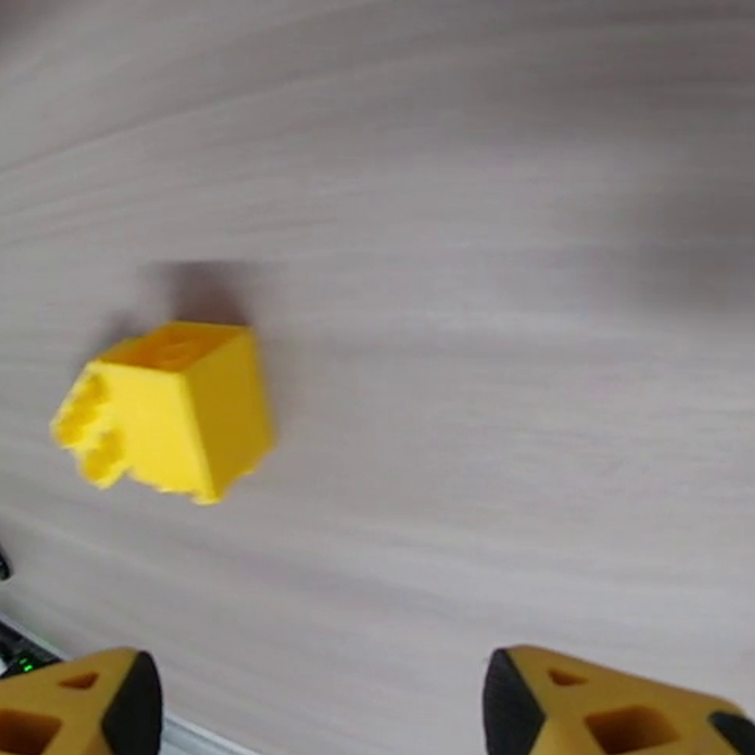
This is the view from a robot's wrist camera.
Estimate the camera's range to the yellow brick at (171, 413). It's 16.7 centimeters away.
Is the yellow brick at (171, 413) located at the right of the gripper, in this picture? nope
